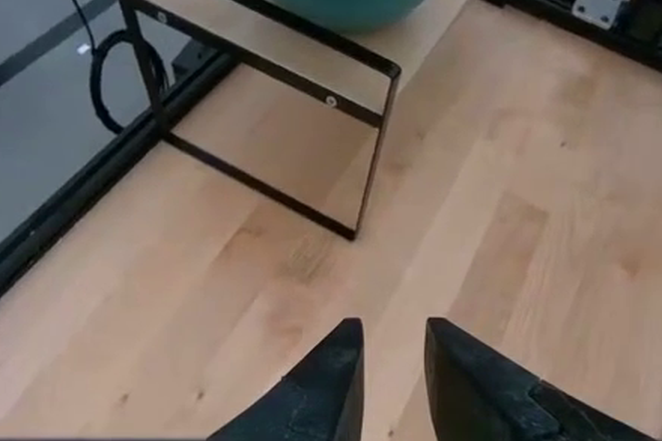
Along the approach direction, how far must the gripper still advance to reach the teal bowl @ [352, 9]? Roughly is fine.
That'd be 9 in.

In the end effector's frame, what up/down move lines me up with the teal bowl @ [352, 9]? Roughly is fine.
It's 4 in up.

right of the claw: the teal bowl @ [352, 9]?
no

